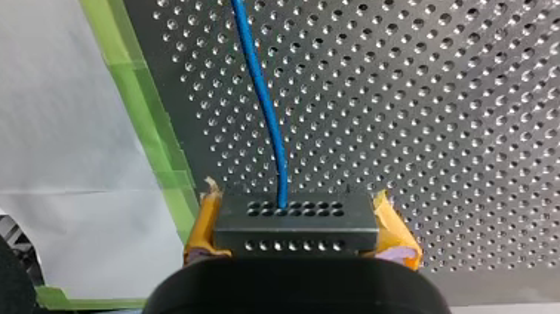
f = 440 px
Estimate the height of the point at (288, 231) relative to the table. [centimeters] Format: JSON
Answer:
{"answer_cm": 26.3}
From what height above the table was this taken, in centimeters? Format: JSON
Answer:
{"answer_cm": 33.8}
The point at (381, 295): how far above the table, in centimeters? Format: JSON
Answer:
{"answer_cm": 29.0}
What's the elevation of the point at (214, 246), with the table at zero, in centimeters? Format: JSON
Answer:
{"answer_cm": 26.7}
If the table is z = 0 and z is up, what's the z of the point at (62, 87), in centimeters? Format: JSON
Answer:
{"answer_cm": 0.0}
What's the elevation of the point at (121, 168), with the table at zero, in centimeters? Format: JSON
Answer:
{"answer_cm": 0.0}
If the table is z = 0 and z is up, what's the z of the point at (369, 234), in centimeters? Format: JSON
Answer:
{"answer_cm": 26.0}
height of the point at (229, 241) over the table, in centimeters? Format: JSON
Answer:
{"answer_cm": 26.6}
